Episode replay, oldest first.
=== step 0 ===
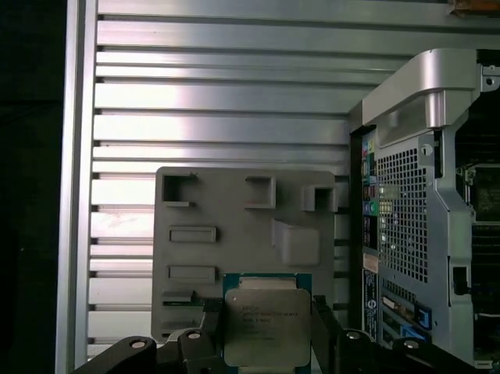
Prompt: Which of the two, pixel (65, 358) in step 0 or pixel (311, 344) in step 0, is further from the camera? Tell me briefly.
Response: My answer is pixel (65, 358) in step 0.

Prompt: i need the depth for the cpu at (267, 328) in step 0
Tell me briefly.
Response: Depth: 15.1 cm.

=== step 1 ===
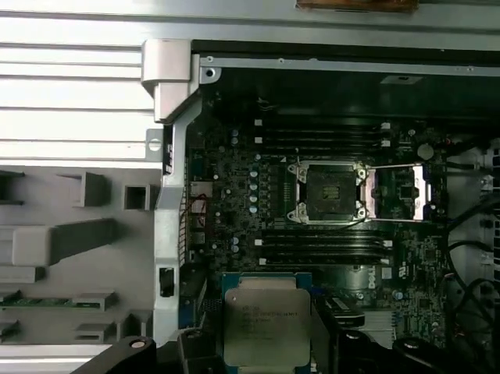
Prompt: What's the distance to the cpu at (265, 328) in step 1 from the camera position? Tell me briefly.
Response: Estimated at 15.0 cm.

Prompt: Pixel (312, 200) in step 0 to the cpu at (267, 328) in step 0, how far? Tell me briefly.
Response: That's roughly 20.9 cm.

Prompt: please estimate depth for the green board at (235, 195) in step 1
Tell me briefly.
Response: Its depth is about 36.1 cm.

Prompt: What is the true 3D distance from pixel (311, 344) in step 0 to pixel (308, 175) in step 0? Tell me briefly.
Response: Roughly 25.3 cm in a straight line.

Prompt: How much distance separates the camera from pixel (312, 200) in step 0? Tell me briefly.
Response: I'd estimate 34.2 cm.

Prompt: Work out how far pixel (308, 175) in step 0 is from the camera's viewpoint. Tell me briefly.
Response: It's roughly 38.1 cm from the lens.

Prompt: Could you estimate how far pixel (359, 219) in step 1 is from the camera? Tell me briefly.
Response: 36.3 cm or so.

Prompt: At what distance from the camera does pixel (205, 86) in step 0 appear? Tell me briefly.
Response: Around 38.8 cm.

